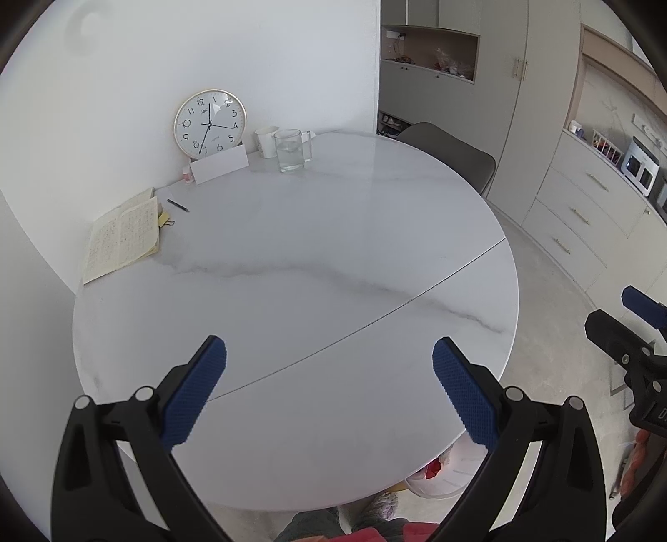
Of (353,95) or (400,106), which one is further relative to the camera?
(400,106)

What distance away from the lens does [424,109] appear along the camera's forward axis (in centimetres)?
197.7

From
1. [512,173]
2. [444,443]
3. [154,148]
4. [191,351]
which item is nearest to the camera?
[444,443]

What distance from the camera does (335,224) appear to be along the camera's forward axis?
23.28 inches

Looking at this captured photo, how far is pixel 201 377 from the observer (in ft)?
0.283

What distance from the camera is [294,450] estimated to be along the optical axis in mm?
302

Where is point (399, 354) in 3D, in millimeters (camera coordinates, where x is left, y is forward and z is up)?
(-115, 393, -132)

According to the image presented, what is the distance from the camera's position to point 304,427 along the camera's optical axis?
32.4 centimetres

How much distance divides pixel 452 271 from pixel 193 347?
53.0 centimetres

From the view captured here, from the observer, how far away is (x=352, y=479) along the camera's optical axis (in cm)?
27.2

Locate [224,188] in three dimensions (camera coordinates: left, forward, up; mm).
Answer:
(324, 723, 263)

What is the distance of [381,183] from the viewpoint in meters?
0.704

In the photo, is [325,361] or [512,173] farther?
[512,173]

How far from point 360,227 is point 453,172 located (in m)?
0.464

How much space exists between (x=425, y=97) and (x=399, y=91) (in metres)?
0.365

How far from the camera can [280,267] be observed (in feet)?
1.692

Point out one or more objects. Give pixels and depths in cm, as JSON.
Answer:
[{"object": "open notebook", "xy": [123, 240], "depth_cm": 56.1}, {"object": "round white marble table", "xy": [334, 234], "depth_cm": 57.1}, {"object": "pen", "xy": [178, 205], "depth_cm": 68.3}, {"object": "white cup", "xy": [266, 142], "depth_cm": 78.2}, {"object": "white card", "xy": [219, 166], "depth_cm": 74.6}, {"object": "grey chair", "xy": [455, 154], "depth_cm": 77.3}]

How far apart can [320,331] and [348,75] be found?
100.4cm
